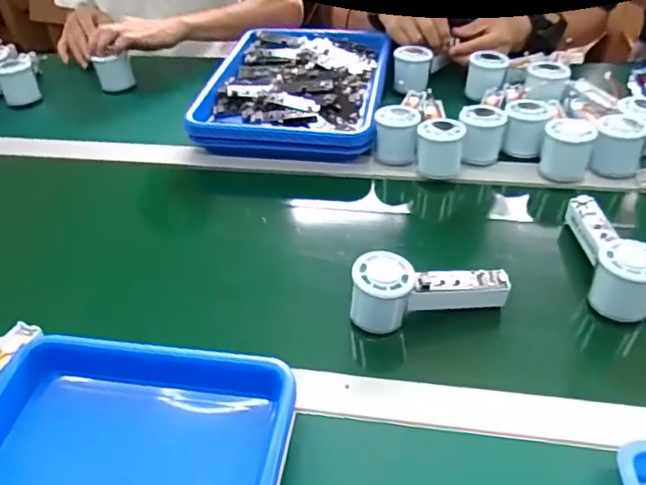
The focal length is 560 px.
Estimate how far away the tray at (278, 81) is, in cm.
85.7
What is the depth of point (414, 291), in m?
0.51
